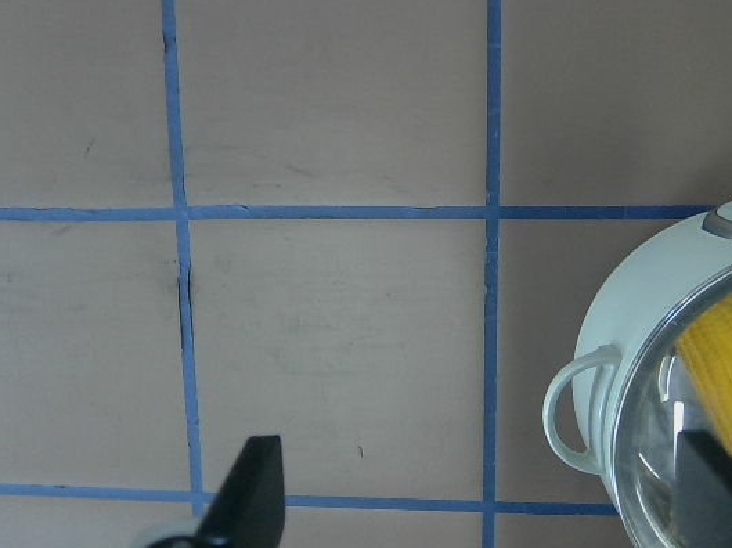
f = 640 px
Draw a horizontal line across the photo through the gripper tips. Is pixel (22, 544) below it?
Yes.
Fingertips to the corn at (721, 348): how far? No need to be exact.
Around 11 in.
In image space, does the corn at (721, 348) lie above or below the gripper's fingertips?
Above.
